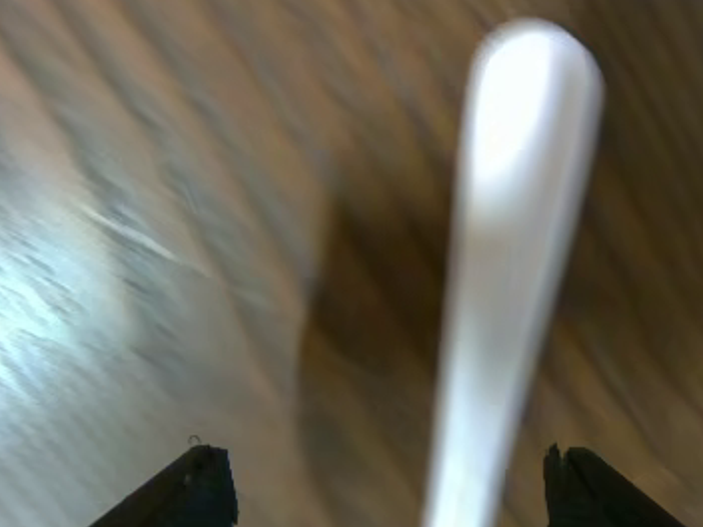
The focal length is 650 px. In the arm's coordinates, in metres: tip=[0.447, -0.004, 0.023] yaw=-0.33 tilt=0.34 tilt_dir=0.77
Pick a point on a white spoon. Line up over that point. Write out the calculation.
White spoon: pixel (534, 96)
Where the gripper would land: (351, 401)
Gap right in the picture ≈ 0.033 m
Gap up in the picture ≈ 0.058 m
Picture right, in the arm's axes = (cos(yaw), sin(yaw)) = (cos(-0.33), sin(-0.33)) = (0.946, -0.324)
Picture up, in the arm's axes = (-sin(yaw), cos(yaw)) = (0.324, 0.946)
Move = gap right × picture right + gap up × picture up = 0.033 × (0.946, -0.324) + 0.058 × (0.324, 0.946) = (0.050, 0.044) m
New position = tip + move = (0.447, -0.004) + (0.050, 0.044) = (0.497, 0.040) m
Distance to move = √(0.050² + 0.044²) = 0.067 m
Lined up before moving (within 0.02 m)? 0.067 ≥ 0.02, so no
